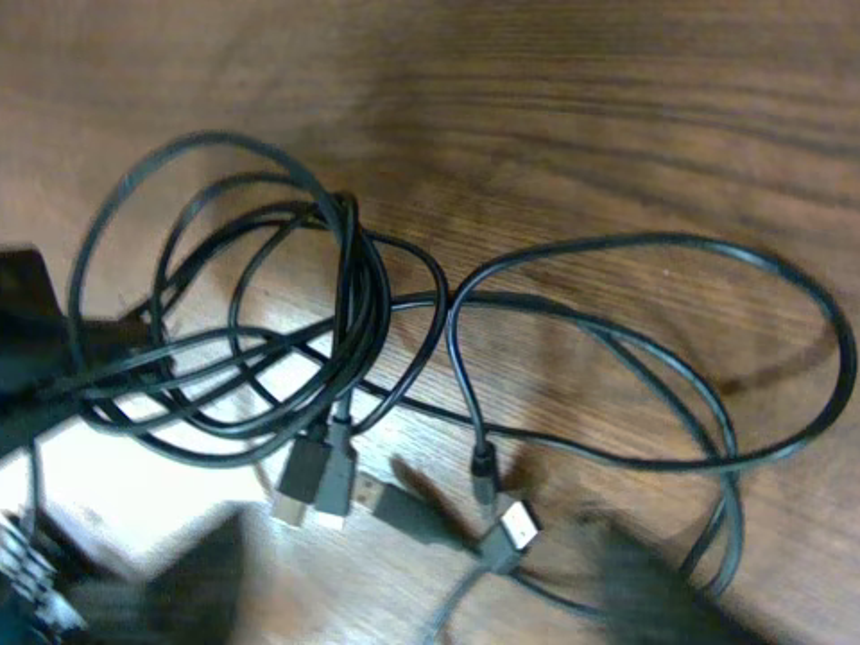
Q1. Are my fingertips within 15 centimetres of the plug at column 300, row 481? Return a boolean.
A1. true

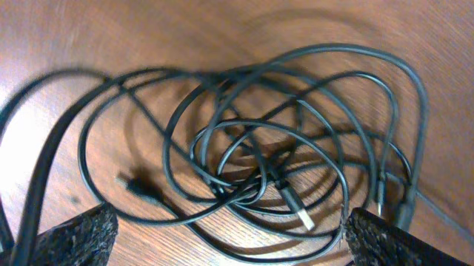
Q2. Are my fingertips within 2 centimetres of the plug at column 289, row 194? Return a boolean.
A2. false

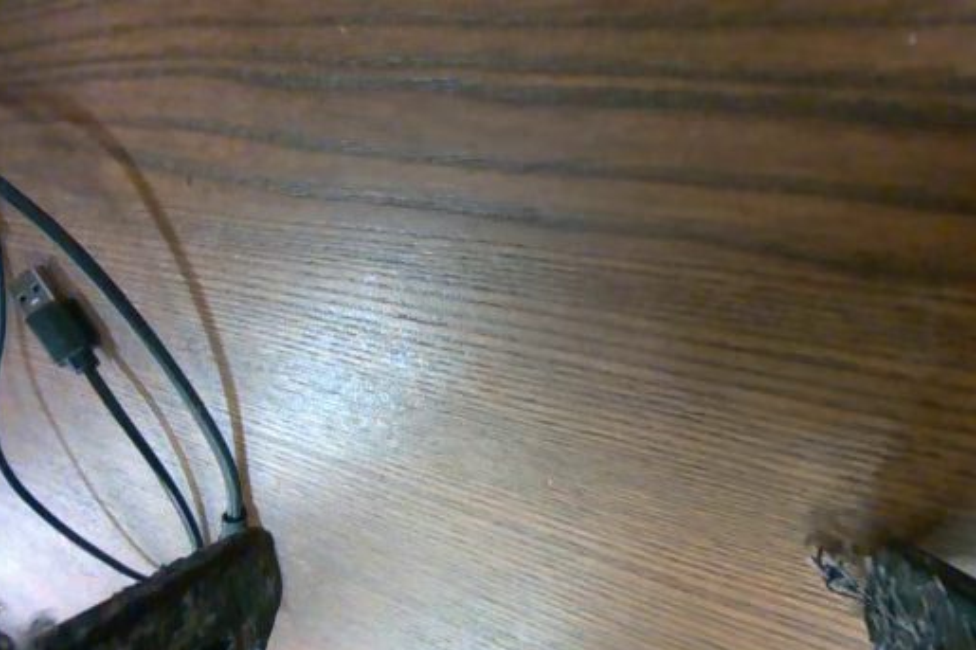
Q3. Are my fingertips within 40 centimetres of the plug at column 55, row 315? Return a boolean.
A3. true

